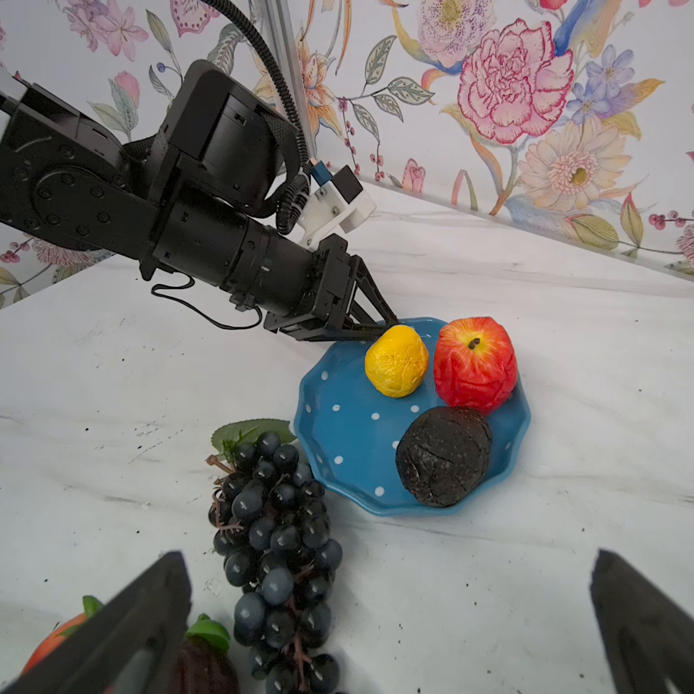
**Counting everything to the gripper's left as seen by the camera, is the apple one of the things counted?**
No.

**Turning the image 90 degrees counterclockwise, in which half would the apple land, top or bottom?**
Top.

